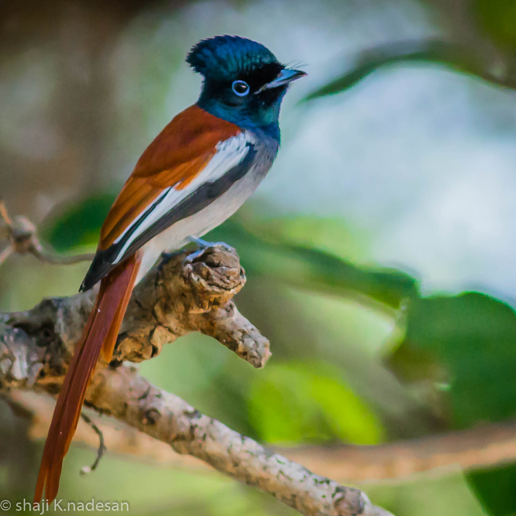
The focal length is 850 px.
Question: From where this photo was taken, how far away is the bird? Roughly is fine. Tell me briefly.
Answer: Roughly 30 centimeters.

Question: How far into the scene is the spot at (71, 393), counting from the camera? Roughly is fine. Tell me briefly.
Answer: The camera is 28 centimeters from the spot at (71, 393).

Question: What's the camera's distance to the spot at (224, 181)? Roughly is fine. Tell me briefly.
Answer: Around 31 centimeters.

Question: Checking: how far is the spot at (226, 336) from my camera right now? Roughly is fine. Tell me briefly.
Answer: About 29 centimeters.

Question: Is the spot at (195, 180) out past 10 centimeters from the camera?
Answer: Yep

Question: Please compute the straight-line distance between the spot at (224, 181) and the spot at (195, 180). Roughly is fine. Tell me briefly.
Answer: 1 centimeter or so.

